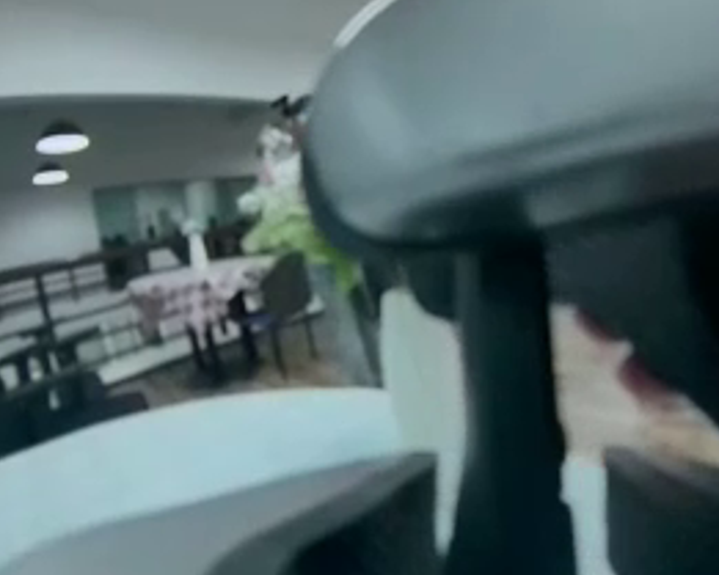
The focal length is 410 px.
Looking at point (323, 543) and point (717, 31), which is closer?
point (717, 31)

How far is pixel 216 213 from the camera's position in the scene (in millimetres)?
4871

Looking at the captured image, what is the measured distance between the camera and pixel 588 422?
5.243 ft

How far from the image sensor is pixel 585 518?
1.004 feet

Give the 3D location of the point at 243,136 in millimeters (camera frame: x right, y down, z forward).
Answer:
(-1415, -1721, 4907)

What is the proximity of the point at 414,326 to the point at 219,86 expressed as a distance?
3.817 meters

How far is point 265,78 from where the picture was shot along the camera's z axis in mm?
3759

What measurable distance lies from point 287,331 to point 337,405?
3.272 metres

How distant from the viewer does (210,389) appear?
9.400 feet

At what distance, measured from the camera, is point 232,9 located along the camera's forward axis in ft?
11.138

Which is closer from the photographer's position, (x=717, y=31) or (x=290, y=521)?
(x=717, y=31)

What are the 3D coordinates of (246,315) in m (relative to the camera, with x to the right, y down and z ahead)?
(-0.793, 0.195, 3.078)

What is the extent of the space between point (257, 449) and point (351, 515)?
1.865 feet

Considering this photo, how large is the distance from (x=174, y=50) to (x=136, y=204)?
1610mm

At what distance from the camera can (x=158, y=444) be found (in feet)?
2.085

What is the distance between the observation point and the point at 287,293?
110.86 inches

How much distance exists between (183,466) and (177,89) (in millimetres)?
3527

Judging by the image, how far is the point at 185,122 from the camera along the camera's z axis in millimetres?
4409

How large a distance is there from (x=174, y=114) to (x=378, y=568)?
4998 millimetres

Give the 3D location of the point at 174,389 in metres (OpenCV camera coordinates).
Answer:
(-1.291, 0.697, 2.985)
